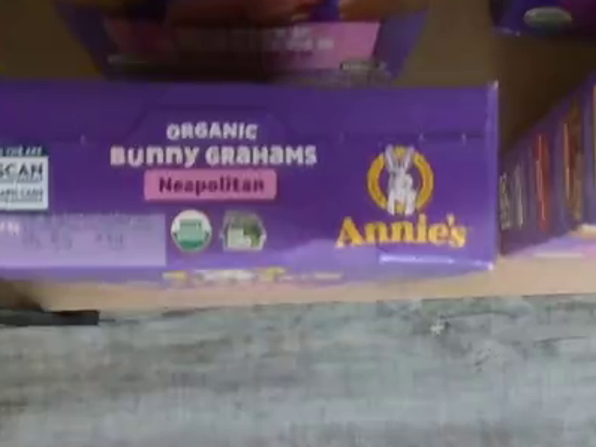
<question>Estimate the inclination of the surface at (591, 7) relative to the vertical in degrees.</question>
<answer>1</answer>
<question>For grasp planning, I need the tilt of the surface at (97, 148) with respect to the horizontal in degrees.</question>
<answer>2</answer>
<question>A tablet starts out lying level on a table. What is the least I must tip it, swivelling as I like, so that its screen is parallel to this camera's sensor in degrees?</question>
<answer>9</answer>
